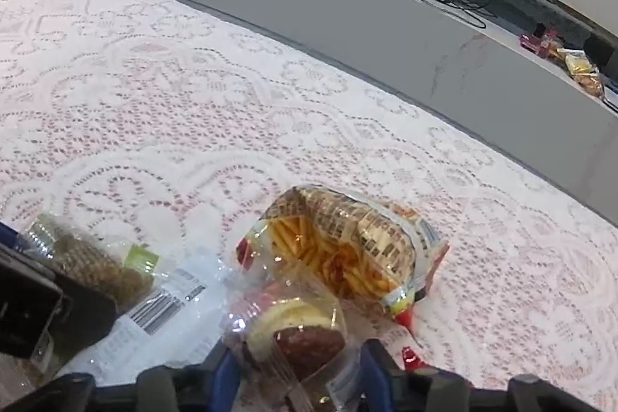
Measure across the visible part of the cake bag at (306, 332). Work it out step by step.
True size ≈ 3.6 cm
Edge pixels: (252, 382), (339, 303)
Size in the image = sqrt((339 - 252)^2 + (382 - 303)^2) = 118 px
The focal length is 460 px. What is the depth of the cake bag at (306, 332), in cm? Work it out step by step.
Depth = focal length * true size / size in the image = 460 * 3.6 / 118 = 14.0 cm
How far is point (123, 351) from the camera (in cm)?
15.2
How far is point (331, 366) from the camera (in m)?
0.129
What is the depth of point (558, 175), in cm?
126.0
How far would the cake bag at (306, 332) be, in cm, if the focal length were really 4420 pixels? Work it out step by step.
Depth = focal length * true size / size in the image = 4420 * 3.6 / 118 = 134.8 cm
